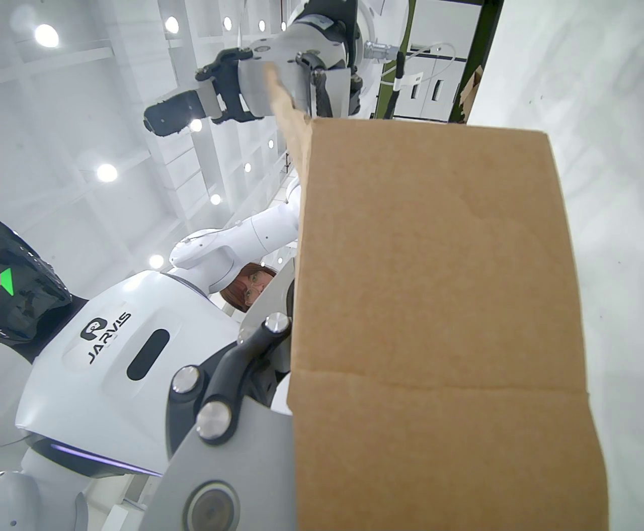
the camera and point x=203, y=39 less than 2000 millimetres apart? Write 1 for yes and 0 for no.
0

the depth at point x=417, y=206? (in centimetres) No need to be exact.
7 centimetres

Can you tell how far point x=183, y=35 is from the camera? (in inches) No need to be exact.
153 inches

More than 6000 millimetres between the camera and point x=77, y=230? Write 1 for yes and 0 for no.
0

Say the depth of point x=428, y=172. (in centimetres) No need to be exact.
7 centimetres

